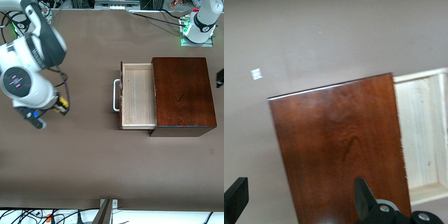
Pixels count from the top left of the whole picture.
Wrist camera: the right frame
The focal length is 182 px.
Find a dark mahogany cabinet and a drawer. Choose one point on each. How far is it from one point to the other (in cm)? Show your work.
Dark mahogany cabinet: pixel (339, 150), depth ≈ 37.8 cm
Drawer: pixel (424, 140), depth ≈ 48.4 cm
Gap across the image ≈ 24.4 cm
Depth gap = 48.4 - 37.8 = 10.6 cm
Total distance = √(gap across the image² + depth gap²) = √(24.4² + 10.6²) = 26.6 cm
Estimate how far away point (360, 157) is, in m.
0.382
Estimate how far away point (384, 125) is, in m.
0.375
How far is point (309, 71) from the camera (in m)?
0.558
